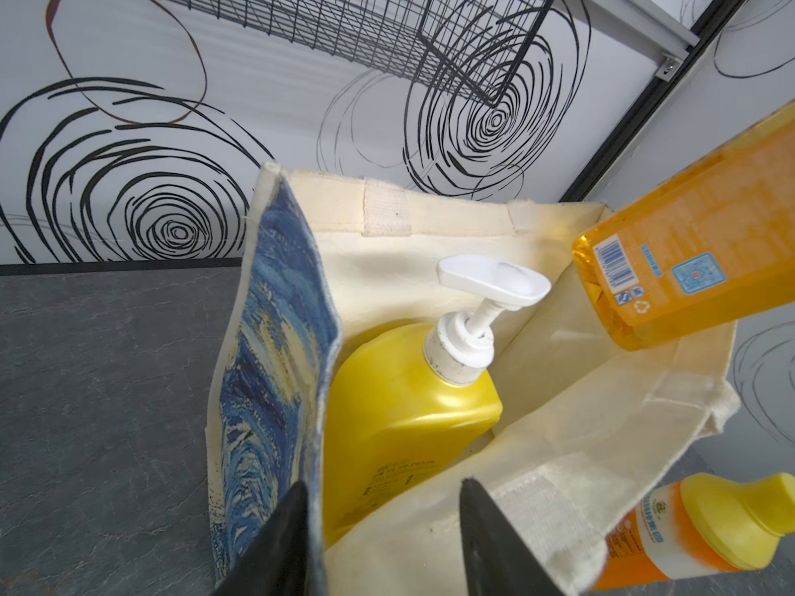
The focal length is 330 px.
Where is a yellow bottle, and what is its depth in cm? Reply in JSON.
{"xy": [415, 400], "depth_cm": 18.3}
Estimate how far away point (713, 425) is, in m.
0.17
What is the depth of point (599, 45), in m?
0.51
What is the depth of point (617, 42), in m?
0.52
